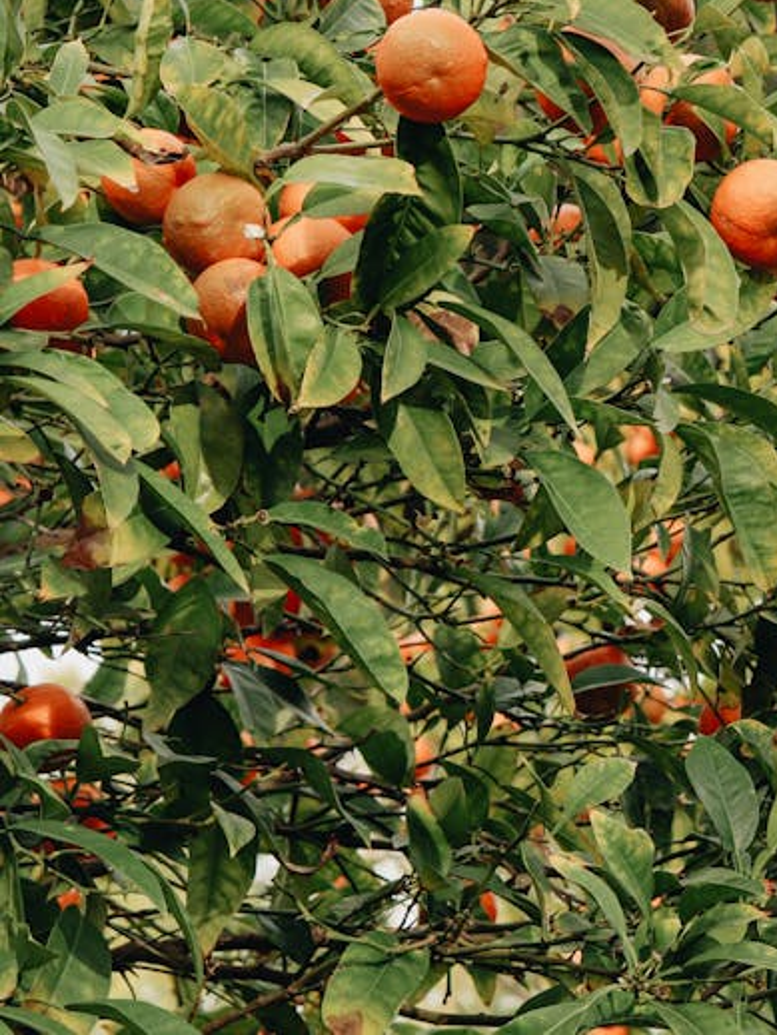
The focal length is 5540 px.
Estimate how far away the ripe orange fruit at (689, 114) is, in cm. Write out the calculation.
Edge pixels: (708, 69), (708, 163)
Real size ≈ 5.9 cm
Apparent size = 163 - 69 = 94 px
Distance from the camera = focal length · real size / apparent size = 5540 · 5.9 / 94 = 347.7 cm
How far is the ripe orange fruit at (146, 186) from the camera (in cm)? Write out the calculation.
Edge pixels: (178, 136), (120, 218)
Real size ≈ 6.1 cm
Apparent size = √((178 - 120)² + (218 - 136)²) = 100 px
Distance from the camera = focal length · real size / apparent size = 5540 · 6.1 / 100 = 337.9 cm
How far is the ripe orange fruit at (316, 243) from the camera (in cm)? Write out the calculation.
Edge pixels: (273, 236), (351, 236)
Real size ≈ 4.7 cm
Apparent size = 351 - 273 = 78 px
Distance from the camera = focal length · real size / apparent size = 5540 · 4.7 / 78 = 333.8 cm
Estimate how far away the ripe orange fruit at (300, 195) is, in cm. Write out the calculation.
Edge pixels: (278, 200), (367, 216)
Real size ≈ 5.5 cm
Apparent size = √((367 - 278)² + (216 - 200)²) = 90 px
Distance from the camera = focal length · real size / apparent size = 5540 · 5.5 / 90 = 338.6 cm
